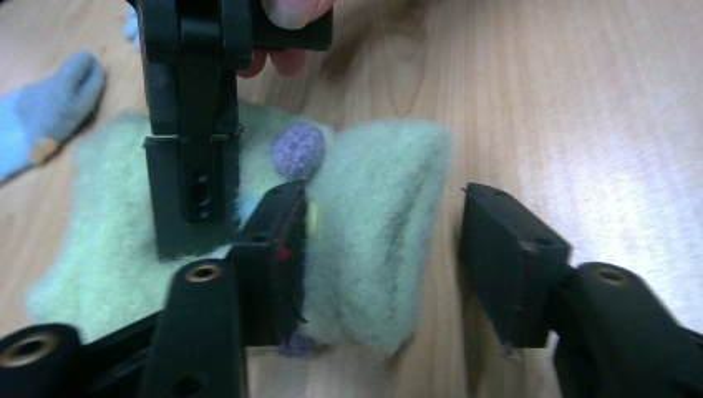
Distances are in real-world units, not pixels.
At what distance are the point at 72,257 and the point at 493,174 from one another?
12.2 centimetres

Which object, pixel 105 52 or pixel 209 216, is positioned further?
pixel 105 52

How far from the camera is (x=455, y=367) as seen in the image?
0.096m

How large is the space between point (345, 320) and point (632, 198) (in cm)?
8.7

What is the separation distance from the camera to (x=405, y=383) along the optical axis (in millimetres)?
98

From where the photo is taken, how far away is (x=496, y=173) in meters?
0.117

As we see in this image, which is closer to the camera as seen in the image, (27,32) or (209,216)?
(209,216)

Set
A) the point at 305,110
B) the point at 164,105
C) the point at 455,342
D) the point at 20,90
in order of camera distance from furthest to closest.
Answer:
the point at 20,90 → the point at 305,110 → the point at 455,342 → the point at 164,105

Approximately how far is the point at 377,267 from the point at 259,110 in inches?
3.58

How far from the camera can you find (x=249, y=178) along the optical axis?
0.119 meters

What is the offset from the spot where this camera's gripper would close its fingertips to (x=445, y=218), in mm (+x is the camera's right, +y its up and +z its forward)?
(18, 2, -8)

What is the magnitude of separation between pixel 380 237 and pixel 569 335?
4.3 cm

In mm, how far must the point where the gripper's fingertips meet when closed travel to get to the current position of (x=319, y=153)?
31

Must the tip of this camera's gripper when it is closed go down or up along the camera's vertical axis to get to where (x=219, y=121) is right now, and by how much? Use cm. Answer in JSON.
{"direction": "up", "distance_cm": 2.5}

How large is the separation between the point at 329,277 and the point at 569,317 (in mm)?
51

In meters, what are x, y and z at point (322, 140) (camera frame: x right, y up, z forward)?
(-0.010, 0.020, 0.120)

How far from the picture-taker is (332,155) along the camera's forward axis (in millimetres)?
122

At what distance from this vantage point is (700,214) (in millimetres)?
93

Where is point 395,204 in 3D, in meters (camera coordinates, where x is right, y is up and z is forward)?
(0.011, -0.001, 0.094)

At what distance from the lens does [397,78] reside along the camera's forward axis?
151 millimetres

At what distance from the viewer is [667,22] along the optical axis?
0.122 meters

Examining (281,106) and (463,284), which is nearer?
(463,284)

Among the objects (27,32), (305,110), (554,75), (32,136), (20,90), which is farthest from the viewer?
(27,32)

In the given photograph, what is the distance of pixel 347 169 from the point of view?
0.359 feet

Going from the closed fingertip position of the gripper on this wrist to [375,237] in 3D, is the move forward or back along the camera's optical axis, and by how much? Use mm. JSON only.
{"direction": "back", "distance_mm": 24}

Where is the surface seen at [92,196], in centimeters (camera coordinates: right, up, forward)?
(-6.8, 0.1, 9.4)

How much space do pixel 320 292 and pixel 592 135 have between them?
97 mm
